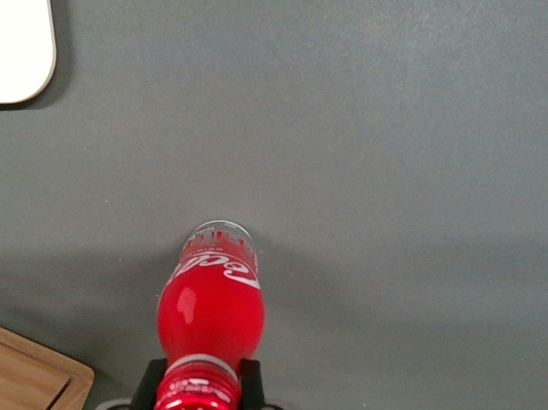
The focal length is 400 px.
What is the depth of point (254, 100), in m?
0.27
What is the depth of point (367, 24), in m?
0.25
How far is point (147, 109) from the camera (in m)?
0.27
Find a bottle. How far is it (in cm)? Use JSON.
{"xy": [211, 308], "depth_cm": 15.8}
